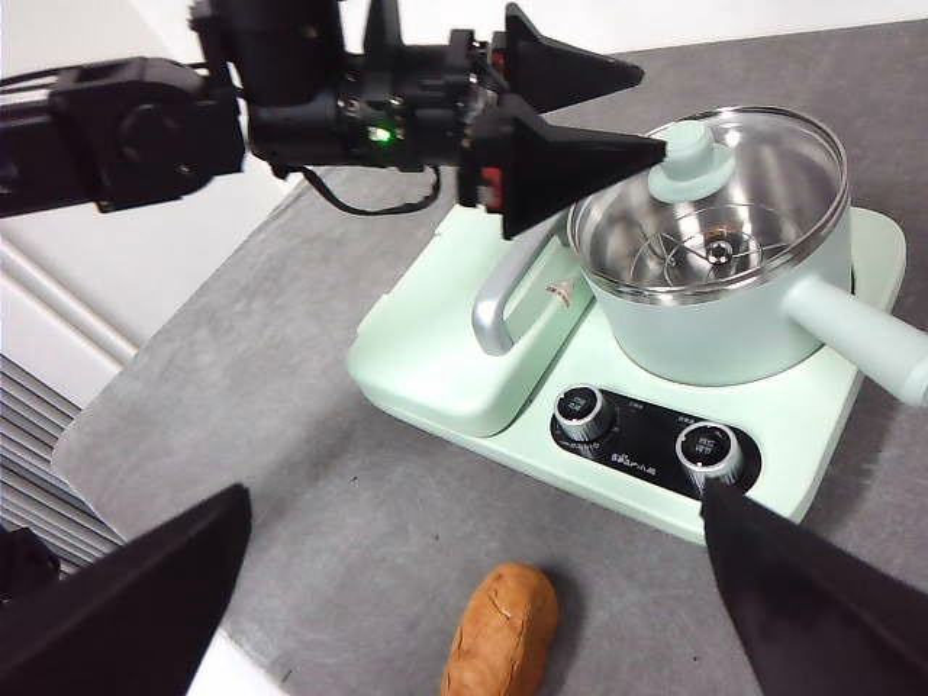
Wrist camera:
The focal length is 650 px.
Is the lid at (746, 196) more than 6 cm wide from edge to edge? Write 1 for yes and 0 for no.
1
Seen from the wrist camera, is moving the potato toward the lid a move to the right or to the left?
Right.
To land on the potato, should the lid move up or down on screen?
Down.
